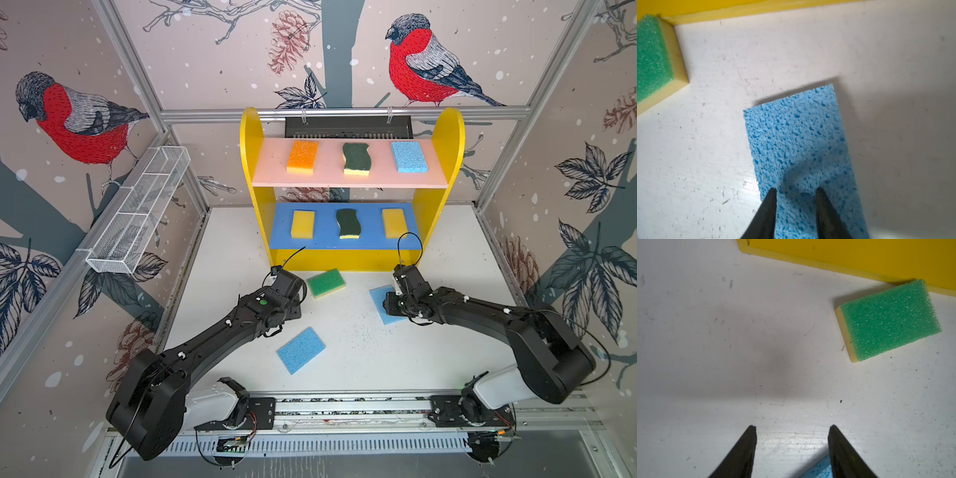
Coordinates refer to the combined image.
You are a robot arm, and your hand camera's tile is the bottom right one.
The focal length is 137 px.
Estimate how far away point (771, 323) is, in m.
0.169
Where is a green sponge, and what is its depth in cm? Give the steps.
Position in the image: (890, 321)
Edge pixels: (842, 336), (932, 304)
Size in pixels = √((932 − 842)² + (336 − 304)²) = 96 px
Physical size ≈ 11.7 cm
Depth = focal length × physical size / size in pixels = 137 × 11.7 / 96 = 16.7 cm
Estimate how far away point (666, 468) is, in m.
0.147
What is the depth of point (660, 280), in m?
0.160
